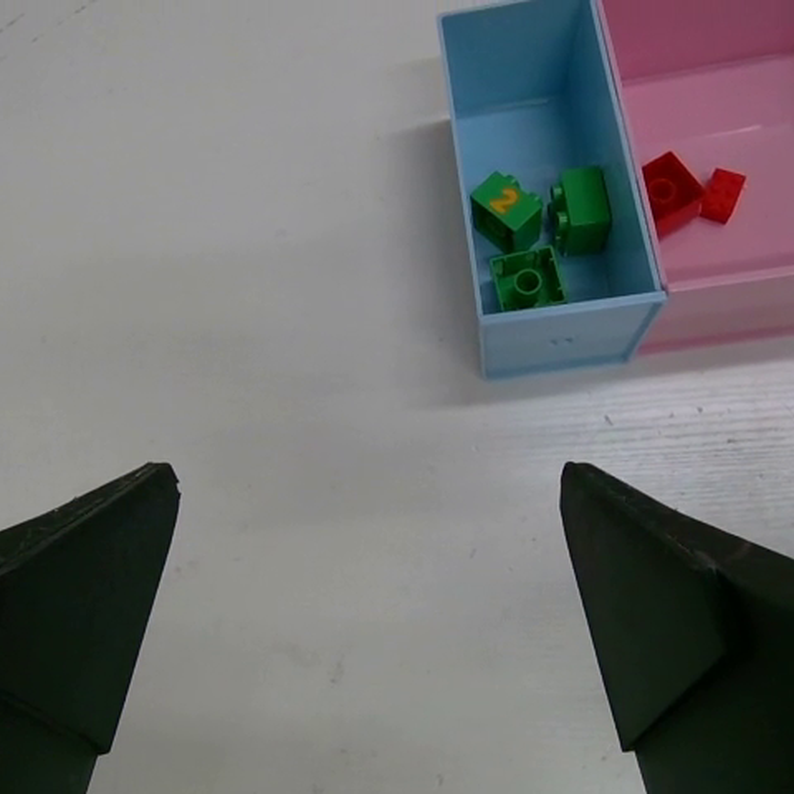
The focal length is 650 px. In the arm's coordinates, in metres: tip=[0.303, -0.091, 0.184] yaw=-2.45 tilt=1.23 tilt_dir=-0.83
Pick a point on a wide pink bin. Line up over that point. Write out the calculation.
Wide pink bin: pixel (783, 91)
Spot straight below the gripper: (431, 558)
Error right in the image ≈ 0.201 m
Error up in the image ≈ 0.240 m
Image right, in the arm's axes = (cos(yaw), sin(yaw)) = (cos(-2.45), sin(-2.45)) = (-0.770, -0.638)
Image up, in the arm's axes = (-sin(yaw), cos(yaw)) = (0.638, -0.770)
Move = error right × image right + error up × image up = 0.201 × (-0.770, -0.638) + 0.240 × (0.638, -0.770) = (-0.002, -0.313) m
Goal = tip + move = (0.303, -0.091) + (-0.002, -0.313) = (0.301, -0.404) m
Distance to move = √((-0.002)² + (-0.313)²) = 0.313 m
Already lined up (within 0.02 m)? 0.313 ≥ 0.02, so no
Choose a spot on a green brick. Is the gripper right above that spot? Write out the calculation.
Green brick: pixel (507, 214)
Spot straight below the gripper: (431, 558)
Error right in the image ≈ 0.047 m
Error up in the image ≈ 0.160 m
Image right, in the arm's axes = (cos(yaw), sin(yaw)) = (cos(-2.45), sin(-2.45)) = (-0.770, -0.638)
Image up, in the arm's axes = (-sin(yaw), cos(yaw)) = (0.638, -0.770)
Move = error right × image right + error up × image up = 0.047 × (-0.770, -0.638) + 0.160 × (0.638, -0.770) = (0.066, -0.153) m
Goal = tip + move = (0.303, -0.091) + (0.066, -0.153) = (0.369, -0.244) m
Distance to move = √(0.066² + (-0.153)²) = 0.167 m
Lined up (within 0.02 m)? 0.167 ≥ 0.02, so no
